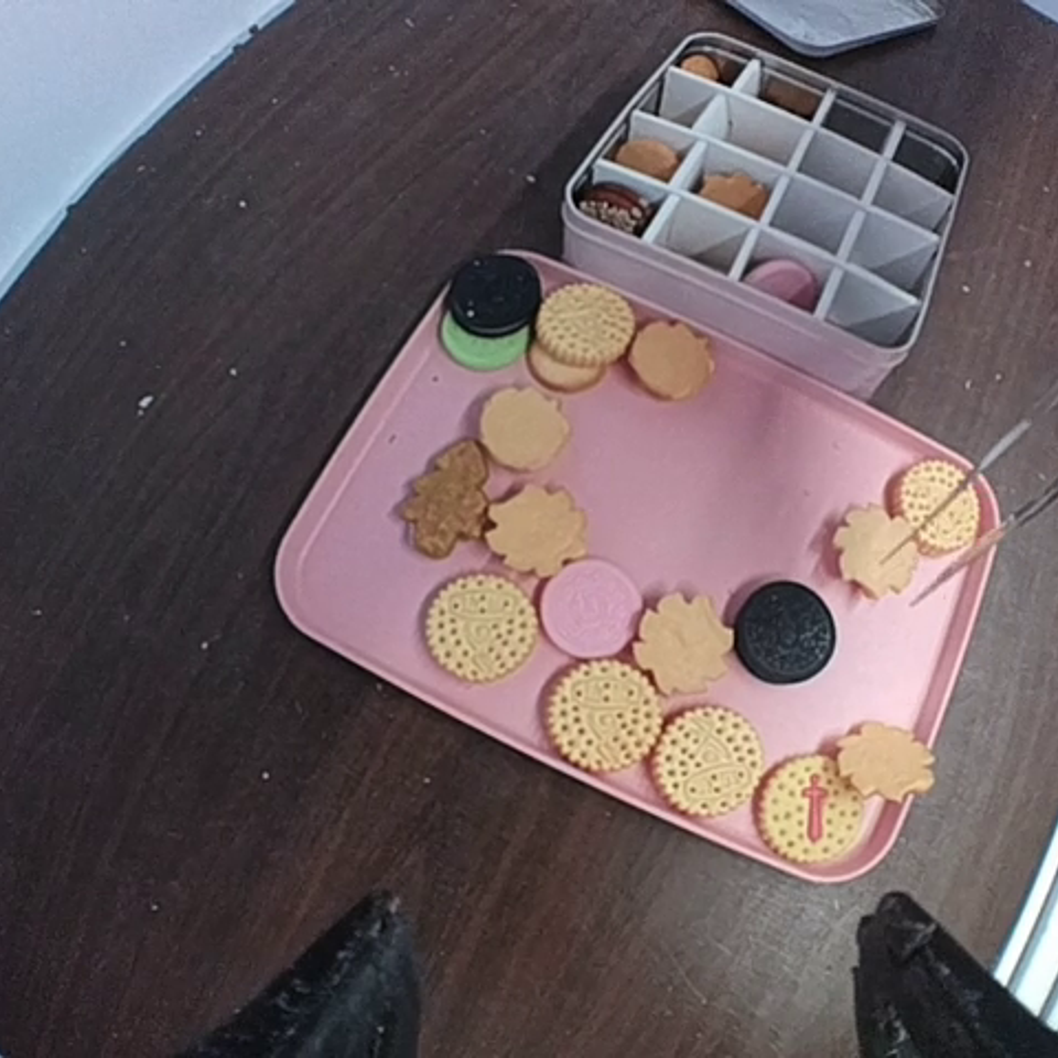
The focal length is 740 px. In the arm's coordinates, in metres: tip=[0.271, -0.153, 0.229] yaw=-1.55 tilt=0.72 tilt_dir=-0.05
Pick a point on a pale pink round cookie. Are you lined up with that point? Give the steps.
Pale pink round cookie: at (594, 605)
Where the gripper would land, going straight down: (605, 824)
Gap right in the picture ≈ -0.006 m
Gap up in the picture ≈ 0.095 m
Picture right, in the arm's axes = (cos(yaw), sin(yaw)) = (cos(-1.55), sin(-1.55)) = (0.021, -1.000)
Picture up, in the arm's axes = (-sin(yaw), cos(yaw)) = (1.000, 0.021)
Move = gap right · picture right + gap up · picture up = -0.006 · (0.021, -1.000) + 0.095 · (1.000, 0.021) = (0.095, 0.008) m
Goal = tip + move = (0.271, -0.153) + (0.095, 0.008) = (0.366, -0.145) m
Distance to move = √(0.095² + 0.008²) = 0.095 m
Lined up (within 0.02 m)? 0.095 ≥ 0.02, so no
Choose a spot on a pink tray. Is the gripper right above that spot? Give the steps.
Pink tray: at (715, 494)
Where the gripper would land, going straight down: (605, 824)
Gap right in the picture ≈ 0.050 m
Gap up in the picture ≈ 0.149 m
Picture right, in the arm's axes = (cos(yaw), sin(yaw)) = (cos(-1.55), sin(-1.55)) = (0.021, -1.000)
Picture up, in the arm's axes = (-sin(yaw), cos(yaw)) = (1.000, 0.021)
Move = gap right · picture right + gap up · picture up = 0.050 · (0.021, -1.000) + 0.149 · (1.000, 0.021) = (0.150, -0.047) m
Goal = tip + move = (0.271, -0.153) + (0.150, -0.047) = (0.421, -0.200) m
Distance to move = √(0.150² + (-0.047)²) = 0.157 m
Lined up (within 0.02 m)? 0.157 ≥ 0.02, so no
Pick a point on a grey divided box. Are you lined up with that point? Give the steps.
Grey divided box: at (862, 181)
Where the gripper would land, going straight down: (605, 824)
Gap right in the picture ≈ 0.139 m
Gap up in the picture ≈ 0.330 m
Picture right, in the arm's axes = (cos(yaw), sin(yaw)) = (cos(-1.55), sin(-1.55)) = (0.021, -1.000)
Picture up, in the arm's axes = (-sin(yaw), cos(yaw)) = (1.000, 0.021)
Move = gap right · picture right + gap up · picture up = 0.139 · (0.021, -1.000) + 0.330 · (1.000, 0.021) = (0.333, -0.132) m
Goal = tip + move = (0.271, -0.153) + (0.333, -0.132) = (0.604, -0.285) m
Distance to move = √(0.333² + (-0.132)²) = 0.358 m
Lined up (within 0.02 m)? 0.358 ≥ 0.02, so no
